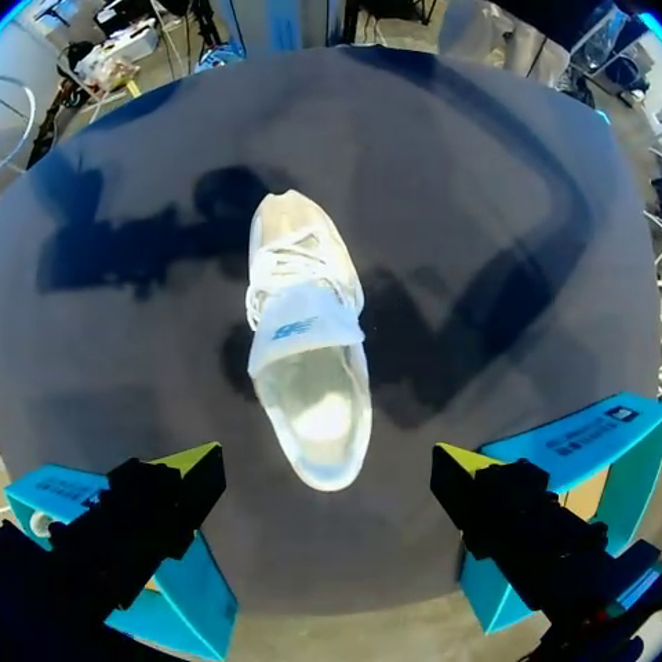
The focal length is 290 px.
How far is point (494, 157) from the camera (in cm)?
31.3
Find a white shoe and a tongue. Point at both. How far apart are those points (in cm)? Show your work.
White shoe: at (309, 373), depth ≈ 23.4 cm
Tongue: at (306, 317), depth ≈ 17.4 cm
Gap across the image ≈ 4.0 cm
Depth gap = 23.4 − 17.4 = 6.0 cm
Total distance = √(gap across the image² + depth gap²) = √(4.0² + 6.0²) = 7.2 cm
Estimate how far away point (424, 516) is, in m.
0.339
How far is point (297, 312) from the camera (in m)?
0.181
